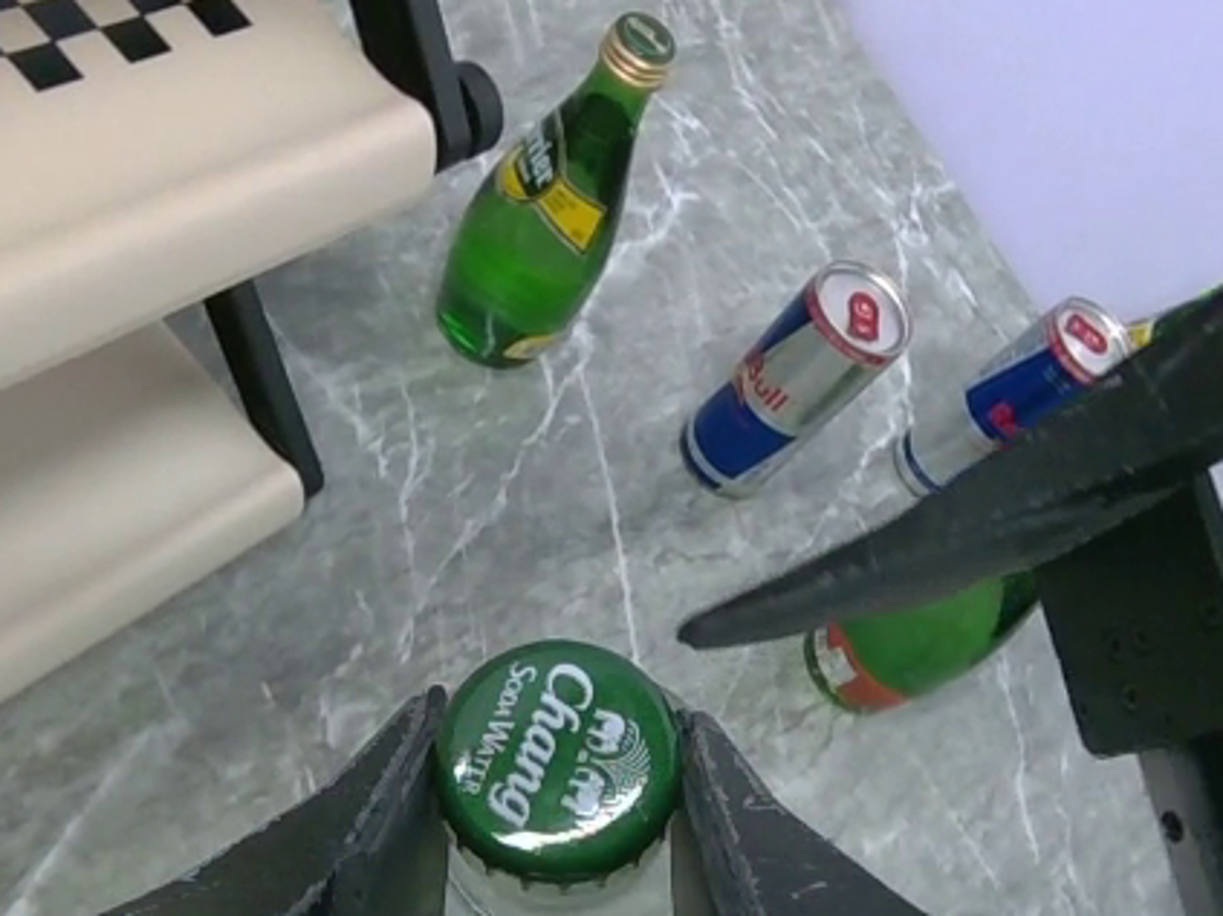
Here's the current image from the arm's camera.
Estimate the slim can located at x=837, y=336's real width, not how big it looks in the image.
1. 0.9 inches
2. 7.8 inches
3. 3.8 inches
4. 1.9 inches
4. 1.9 inches
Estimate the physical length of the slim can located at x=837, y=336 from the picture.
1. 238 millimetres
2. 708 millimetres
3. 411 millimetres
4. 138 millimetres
4. 138 millimetres
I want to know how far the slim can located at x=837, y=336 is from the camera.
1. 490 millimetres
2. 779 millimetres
1. 490 millimetres
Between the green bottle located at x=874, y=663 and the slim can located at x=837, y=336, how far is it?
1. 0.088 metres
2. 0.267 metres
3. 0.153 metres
3. 0.153 metres
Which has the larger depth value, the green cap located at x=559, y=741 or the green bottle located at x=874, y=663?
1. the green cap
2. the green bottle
2. the green bottle
